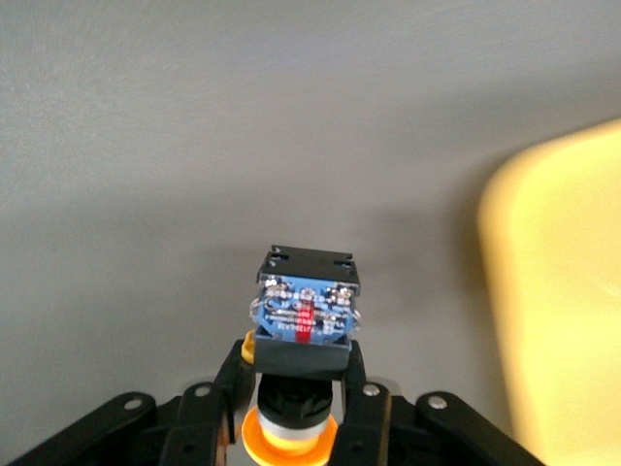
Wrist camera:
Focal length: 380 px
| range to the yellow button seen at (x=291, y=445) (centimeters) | 14.6 |
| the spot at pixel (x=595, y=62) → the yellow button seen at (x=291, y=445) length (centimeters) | 24.5 |
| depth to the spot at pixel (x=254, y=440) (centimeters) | 15.1 |
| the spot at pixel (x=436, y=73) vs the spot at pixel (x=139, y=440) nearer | spot at pixel (x=139, y=440) |
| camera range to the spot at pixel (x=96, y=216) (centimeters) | 22.5 |
